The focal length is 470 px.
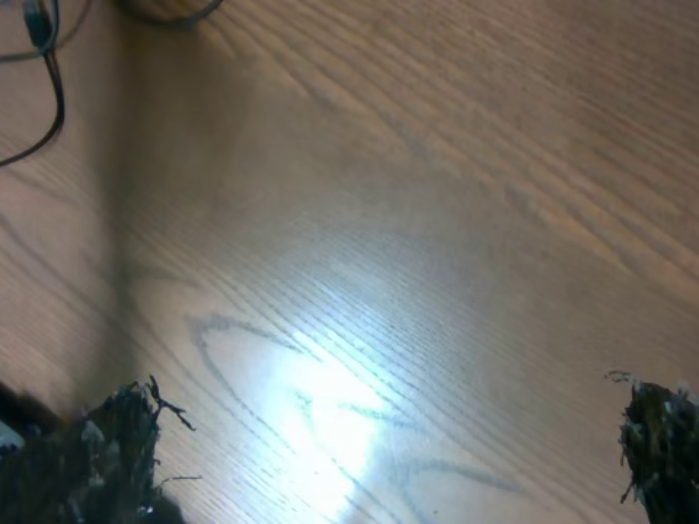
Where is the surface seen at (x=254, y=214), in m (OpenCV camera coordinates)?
(-0.077, -0.039, 0.393)

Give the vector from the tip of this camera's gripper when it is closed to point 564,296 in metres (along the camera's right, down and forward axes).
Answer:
(0.149, -0.010, 0.235)

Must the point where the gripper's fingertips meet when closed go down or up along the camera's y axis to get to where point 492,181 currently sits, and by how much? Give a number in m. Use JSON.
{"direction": "up", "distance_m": 0.093}

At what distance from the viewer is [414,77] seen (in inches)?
13.74

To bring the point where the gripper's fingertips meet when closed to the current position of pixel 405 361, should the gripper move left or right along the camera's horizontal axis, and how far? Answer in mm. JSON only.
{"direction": "right", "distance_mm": 38}

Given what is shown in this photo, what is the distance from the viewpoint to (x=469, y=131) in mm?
341

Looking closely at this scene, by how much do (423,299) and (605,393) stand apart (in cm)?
14.7

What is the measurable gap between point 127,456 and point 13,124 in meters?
0.483

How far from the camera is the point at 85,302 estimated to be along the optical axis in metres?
0.447

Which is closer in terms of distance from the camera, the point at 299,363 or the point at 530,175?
the point at 530,175

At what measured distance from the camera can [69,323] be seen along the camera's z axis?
1.490 ft

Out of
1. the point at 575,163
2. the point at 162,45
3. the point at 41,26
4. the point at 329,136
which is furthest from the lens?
the point at 41,26

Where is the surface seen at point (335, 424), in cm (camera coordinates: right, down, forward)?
(-1.0, 13.2, 38.7)

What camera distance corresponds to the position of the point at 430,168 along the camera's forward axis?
13.80 inches

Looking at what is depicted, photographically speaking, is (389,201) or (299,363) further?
(299,363)

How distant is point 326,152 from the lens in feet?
1.221

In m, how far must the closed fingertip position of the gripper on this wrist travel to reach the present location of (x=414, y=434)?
0.296

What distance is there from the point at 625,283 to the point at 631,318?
2.5cm

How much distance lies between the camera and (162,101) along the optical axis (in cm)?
40.9

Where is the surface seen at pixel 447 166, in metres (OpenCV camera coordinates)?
(0.073, -0.071, 0.347)

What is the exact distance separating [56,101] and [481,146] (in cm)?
37.9

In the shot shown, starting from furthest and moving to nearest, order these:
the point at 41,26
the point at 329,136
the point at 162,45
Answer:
1. the point at 41,26
2. the point at 162,45
3. the point at 329,136

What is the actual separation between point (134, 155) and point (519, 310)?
34.6cm

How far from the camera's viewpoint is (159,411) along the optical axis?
43.3cm

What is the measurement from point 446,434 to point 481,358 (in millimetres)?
66

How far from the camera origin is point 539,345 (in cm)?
33.8

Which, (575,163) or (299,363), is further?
(299,363)
